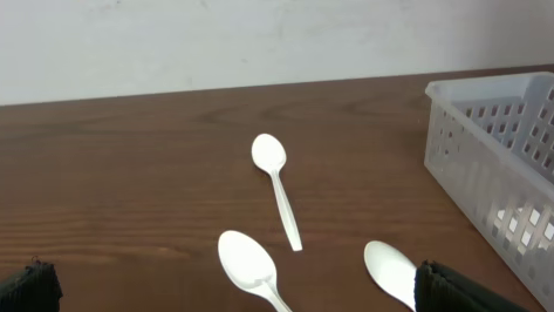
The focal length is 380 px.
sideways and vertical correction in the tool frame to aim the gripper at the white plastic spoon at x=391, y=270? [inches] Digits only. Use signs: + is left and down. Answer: -4.8, 5.4
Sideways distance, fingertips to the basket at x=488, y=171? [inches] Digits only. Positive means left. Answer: -7.9
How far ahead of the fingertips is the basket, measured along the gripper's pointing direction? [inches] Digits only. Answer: 7.3
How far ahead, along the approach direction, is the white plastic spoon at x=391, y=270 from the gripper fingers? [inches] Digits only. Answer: 5.8
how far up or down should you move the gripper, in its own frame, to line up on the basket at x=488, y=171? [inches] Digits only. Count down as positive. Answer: 2.9
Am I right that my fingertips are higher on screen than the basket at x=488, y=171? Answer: no
